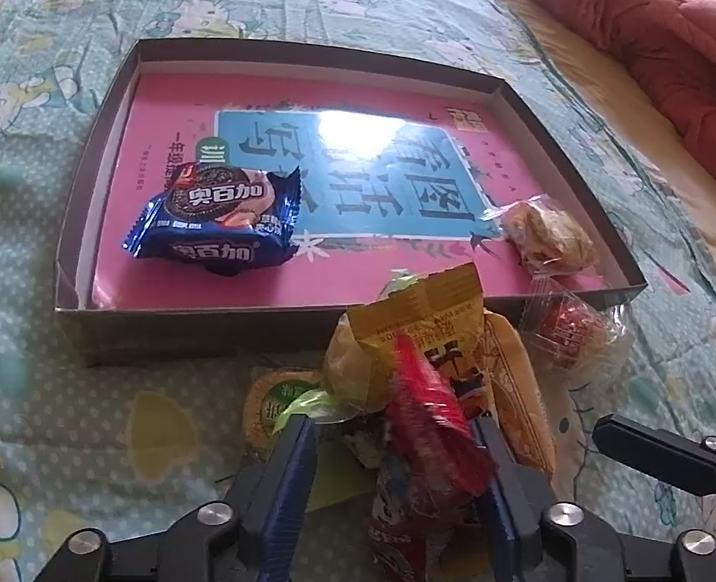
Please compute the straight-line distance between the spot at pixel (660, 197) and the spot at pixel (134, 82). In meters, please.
0.485 m
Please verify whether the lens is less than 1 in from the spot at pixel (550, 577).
No
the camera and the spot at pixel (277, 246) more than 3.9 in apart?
Yes
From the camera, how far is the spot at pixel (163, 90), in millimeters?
263 mm
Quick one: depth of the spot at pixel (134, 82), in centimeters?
25.3 cm
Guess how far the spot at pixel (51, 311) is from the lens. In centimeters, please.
16.4 cm
